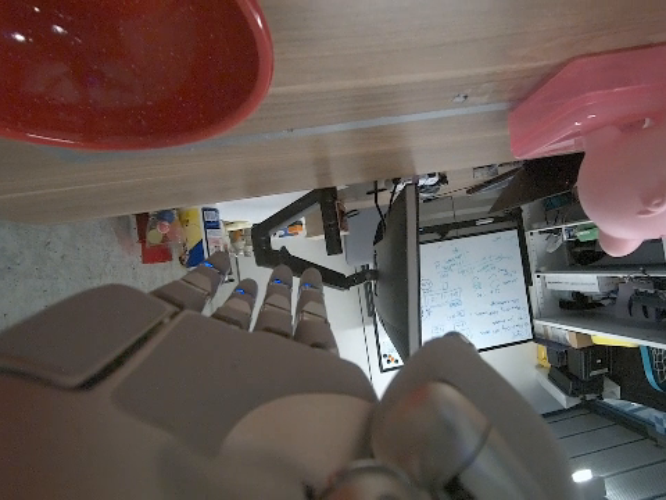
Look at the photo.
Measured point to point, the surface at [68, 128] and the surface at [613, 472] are 299.1 centimeters apart.
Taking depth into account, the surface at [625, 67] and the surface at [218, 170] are 45.1 centimeters apart.
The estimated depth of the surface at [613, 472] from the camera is 194.4 centimeters.
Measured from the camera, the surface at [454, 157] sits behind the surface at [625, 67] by 26.5 centimeters.
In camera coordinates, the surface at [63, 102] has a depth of 17.9 centimeters.
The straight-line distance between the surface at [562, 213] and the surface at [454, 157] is 215.6 centimeters.
